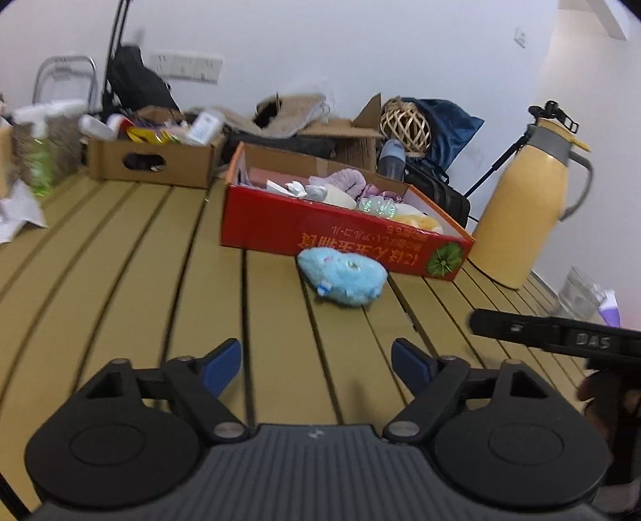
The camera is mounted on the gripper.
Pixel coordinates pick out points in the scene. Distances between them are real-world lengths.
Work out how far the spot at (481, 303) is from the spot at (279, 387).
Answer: About 325 millimeters.
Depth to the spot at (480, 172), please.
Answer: About 1198 millimeters.
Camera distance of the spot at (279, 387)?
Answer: About 191 millimeters.
